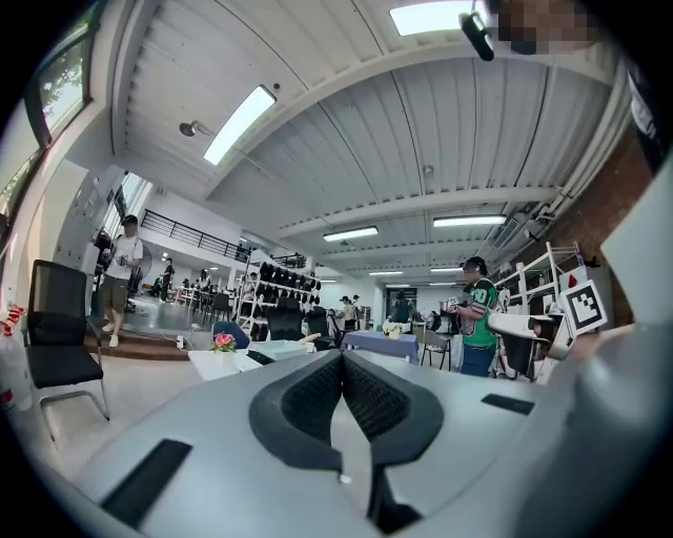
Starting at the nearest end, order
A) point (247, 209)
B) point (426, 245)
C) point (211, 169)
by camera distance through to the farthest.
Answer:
point (211, 169) → point (247, 209) → point (426, 245)

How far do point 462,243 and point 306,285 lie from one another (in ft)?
13.654

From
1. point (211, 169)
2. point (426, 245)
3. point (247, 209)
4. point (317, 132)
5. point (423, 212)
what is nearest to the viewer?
point (317, 132)

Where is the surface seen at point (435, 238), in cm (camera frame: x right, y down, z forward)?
(238.8, -79.1, 353.9)

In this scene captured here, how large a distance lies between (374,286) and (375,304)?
55.9cm

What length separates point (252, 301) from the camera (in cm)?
285.0

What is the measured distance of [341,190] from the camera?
2411 millimetres

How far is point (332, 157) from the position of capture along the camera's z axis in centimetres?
177.6

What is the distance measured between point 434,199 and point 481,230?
6.076ft

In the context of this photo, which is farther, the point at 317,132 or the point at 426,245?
the point at 426,245

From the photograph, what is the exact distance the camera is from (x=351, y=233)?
9.821ft

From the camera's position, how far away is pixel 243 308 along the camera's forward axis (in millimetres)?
3118

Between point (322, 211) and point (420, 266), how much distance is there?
3.656 meters

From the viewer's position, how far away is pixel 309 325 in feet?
7.447

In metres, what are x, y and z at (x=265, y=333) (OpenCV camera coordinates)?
(-1.509, 1.314, 2.982)

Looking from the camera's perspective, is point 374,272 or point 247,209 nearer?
point 247,209

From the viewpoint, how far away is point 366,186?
2.248 meters

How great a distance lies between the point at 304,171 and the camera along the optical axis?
80.64 inches

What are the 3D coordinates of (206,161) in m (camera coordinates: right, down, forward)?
(-2.000, -1.649, 1.711)

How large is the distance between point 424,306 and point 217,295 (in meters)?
6.245

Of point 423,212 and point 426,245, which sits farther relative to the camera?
point 426,245

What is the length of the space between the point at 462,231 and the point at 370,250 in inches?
95.13

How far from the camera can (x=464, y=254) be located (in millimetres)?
4099
